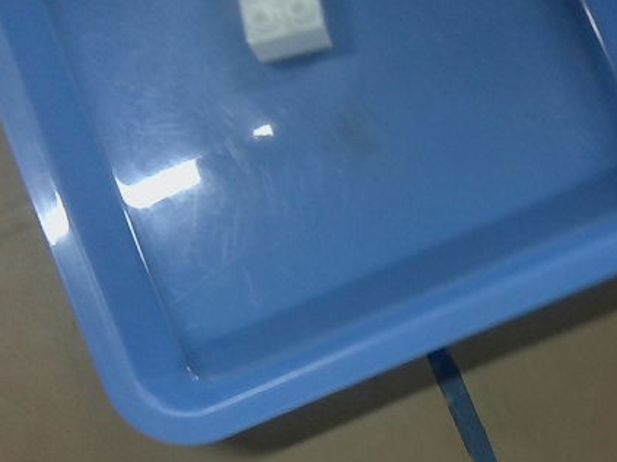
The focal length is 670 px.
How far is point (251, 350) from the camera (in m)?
0.29
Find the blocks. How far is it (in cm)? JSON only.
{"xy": [283, 15], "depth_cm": 27.6}
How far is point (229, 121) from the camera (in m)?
0.30
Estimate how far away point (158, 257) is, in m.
0.30
